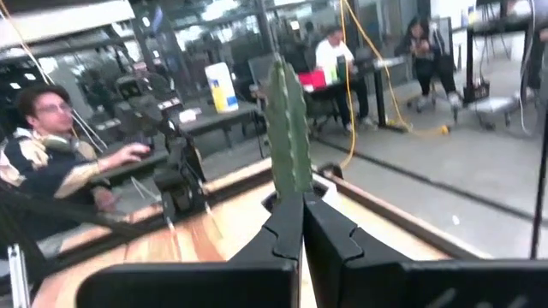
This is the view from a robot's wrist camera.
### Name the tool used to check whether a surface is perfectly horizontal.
Spirit level

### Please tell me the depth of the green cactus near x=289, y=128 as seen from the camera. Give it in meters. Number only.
0.40

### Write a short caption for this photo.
Robot gripper by a green cactus in a workshop

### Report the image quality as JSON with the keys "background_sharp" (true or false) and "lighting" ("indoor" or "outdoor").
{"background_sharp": false, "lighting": "indoor"}

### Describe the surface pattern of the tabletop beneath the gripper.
Light wood with a striped grain

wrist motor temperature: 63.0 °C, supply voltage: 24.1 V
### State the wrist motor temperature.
63.0 °C

